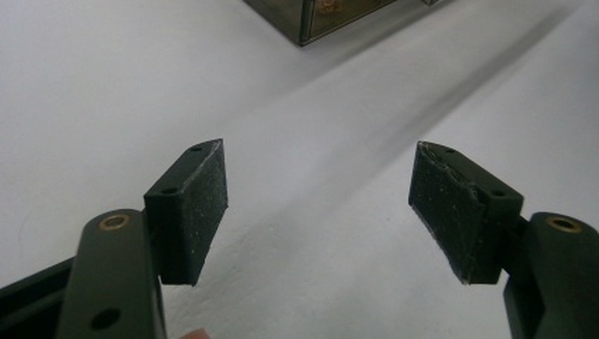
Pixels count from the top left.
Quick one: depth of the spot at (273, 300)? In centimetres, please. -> 12.7
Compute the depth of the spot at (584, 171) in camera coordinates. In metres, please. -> 0.177
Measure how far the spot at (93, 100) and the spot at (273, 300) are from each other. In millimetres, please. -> 144
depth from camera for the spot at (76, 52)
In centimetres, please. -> 18.4
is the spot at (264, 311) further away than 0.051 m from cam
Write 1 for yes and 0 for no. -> 1
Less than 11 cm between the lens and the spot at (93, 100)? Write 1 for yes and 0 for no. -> 0
